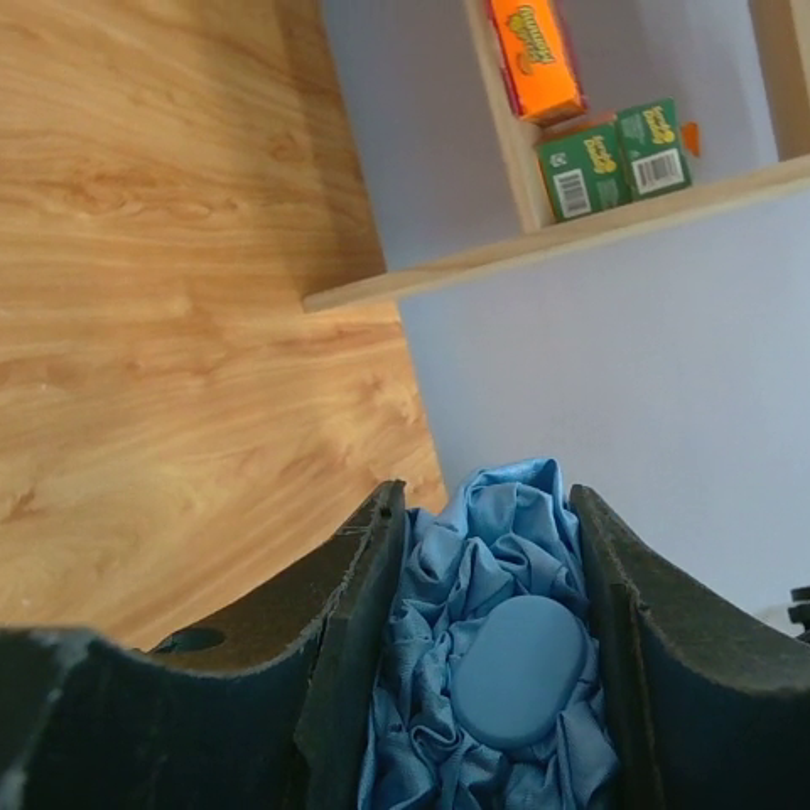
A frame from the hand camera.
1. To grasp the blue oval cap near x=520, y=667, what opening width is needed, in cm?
1.5 centimeters
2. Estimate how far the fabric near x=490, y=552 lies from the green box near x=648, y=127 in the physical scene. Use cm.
52.4 centimeters
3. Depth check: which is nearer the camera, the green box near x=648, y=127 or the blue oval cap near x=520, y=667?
The blue oval cap
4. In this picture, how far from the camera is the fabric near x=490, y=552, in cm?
11.4 centimeters
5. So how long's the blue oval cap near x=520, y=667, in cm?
2.1 centimeters
